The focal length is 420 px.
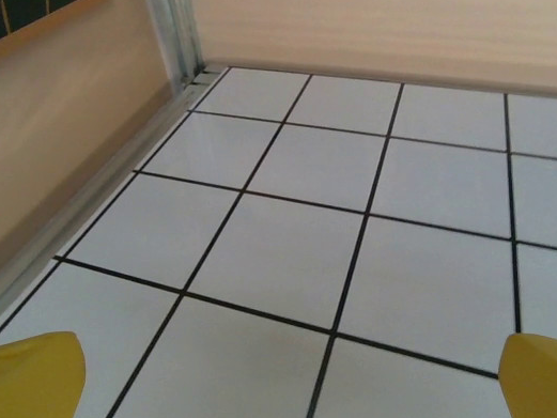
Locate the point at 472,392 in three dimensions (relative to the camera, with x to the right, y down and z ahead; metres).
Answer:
(0.099, 0.094, 0.215)

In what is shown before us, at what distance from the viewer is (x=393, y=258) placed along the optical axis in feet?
0.918

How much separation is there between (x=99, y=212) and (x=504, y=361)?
1.019ft

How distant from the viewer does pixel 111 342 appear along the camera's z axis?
0.829 ft

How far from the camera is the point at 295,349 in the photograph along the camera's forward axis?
0.240 m

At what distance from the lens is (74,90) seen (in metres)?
0.400

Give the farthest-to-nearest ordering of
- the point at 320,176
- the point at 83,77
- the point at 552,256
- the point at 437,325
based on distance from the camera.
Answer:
the point at 83,77 > the point at 320,176 > the point at 552,256 > the point at 437,325

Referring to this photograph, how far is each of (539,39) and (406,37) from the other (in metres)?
0.124

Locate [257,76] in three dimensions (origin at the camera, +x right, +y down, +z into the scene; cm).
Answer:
(-2.4, -15.0, 47.5)

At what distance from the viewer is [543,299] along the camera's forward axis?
0.813 ft

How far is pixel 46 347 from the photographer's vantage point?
0.083m

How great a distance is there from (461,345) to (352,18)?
0.351 metres

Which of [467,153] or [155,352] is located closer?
[155,352]

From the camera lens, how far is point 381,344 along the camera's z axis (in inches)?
9.34

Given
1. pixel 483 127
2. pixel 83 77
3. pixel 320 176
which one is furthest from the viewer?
pixel 83 77

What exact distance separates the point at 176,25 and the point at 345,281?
0.390 meters

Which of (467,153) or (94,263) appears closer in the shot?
(94,263)

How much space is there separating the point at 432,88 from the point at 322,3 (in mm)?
147

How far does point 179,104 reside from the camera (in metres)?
0.459

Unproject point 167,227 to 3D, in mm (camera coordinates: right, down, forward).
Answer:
(-83, 13, 318)

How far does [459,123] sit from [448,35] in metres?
0.107

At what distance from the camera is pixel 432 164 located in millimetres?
344

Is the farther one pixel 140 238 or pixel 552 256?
pixel 140 238
